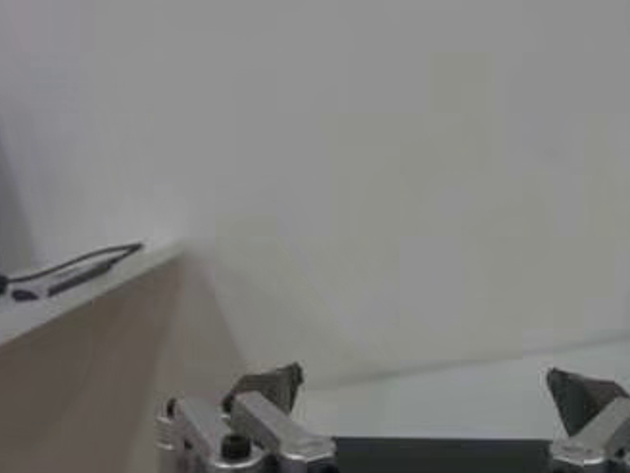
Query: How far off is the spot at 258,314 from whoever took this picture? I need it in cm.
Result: 77.6 cm
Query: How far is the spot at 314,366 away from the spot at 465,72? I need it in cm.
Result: 38.4 cm
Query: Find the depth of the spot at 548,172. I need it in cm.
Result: 65.4 cm
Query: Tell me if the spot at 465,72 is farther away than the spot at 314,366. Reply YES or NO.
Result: NO
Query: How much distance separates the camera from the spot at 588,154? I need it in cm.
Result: 64.0 cm
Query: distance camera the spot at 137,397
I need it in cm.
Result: 84.1 cm
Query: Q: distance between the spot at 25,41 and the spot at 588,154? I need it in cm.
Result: 65.7 cm
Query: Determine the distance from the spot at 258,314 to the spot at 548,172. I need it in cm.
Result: 37.6 cm
